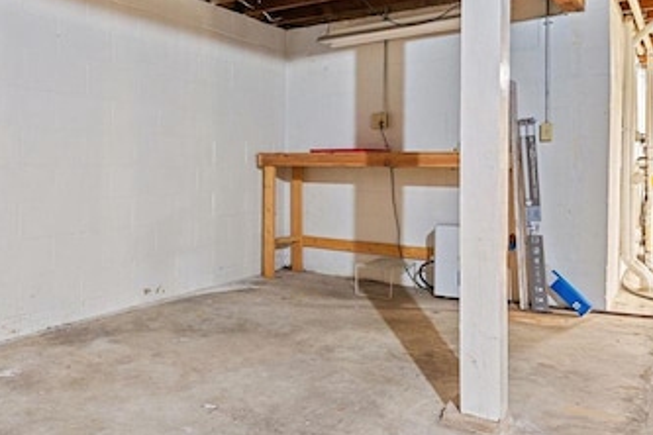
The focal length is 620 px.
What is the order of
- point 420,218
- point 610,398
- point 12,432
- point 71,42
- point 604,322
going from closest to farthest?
point 12,432
point 610,398
point 71,42
point 604,322
point 420,218

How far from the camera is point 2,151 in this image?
340cm

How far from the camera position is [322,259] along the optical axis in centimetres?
616

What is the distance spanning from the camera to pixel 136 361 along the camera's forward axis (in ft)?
10.6

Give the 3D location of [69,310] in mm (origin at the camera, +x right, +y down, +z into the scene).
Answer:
(-1690, 616, 3896)

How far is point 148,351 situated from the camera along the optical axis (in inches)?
135

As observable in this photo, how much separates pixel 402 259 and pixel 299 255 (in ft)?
3.56

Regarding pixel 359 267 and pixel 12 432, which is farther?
pixel 359 267

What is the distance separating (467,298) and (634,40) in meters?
4.42

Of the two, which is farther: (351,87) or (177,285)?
(351,87)

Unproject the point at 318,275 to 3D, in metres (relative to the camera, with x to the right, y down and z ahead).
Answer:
(-0.10, 0.55, 6.03)

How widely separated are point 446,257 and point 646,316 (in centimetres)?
136

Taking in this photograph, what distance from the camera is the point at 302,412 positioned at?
271 cm

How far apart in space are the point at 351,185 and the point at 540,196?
1.66m

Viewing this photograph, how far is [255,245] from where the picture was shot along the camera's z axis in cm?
577

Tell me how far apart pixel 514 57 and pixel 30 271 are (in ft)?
12.7

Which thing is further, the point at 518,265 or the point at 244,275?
the point at 244,275

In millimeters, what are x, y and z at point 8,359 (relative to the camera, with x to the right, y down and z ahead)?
(-1714, 772, 3162)

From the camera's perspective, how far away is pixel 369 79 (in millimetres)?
5766

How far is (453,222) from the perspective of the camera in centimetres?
542

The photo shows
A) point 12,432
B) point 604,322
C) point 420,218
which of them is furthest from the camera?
point 420,218

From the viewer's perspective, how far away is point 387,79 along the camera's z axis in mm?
5689

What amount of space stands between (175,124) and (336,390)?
2602 mm
